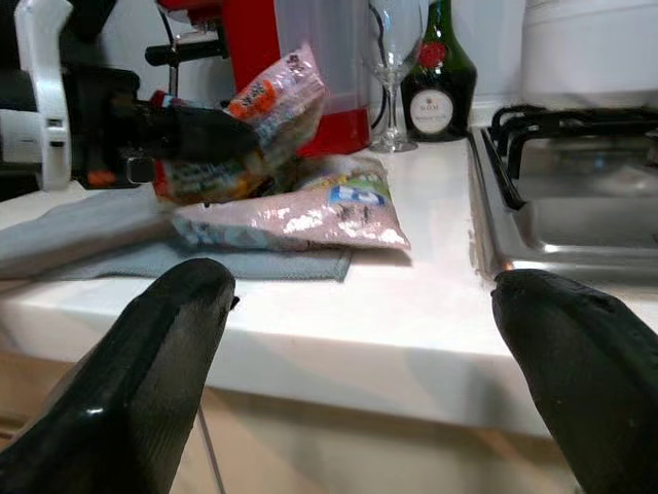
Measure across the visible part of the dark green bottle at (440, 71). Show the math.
Real size ≈ 8.2 cm
Opposite edges: (415, 67), (476, 78)
Apparent size = √((476 − 415)² + (78 − 67)²) = 62 px
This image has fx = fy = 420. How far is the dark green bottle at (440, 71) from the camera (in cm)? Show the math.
Depth = focal length × real size ÷ apparent size = 420 × 8.2 ÷ 62 = 55.5 cm
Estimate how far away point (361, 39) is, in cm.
51.5
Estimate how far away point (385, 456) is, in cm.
19.3
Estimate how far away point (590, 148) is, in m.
0.339
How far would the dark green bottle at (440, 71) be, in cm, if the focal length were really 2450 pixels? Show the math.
Depth = focal length × real size ÷ apparent size = 2450 × 8.2 ÷ 62 = 324.0 cm
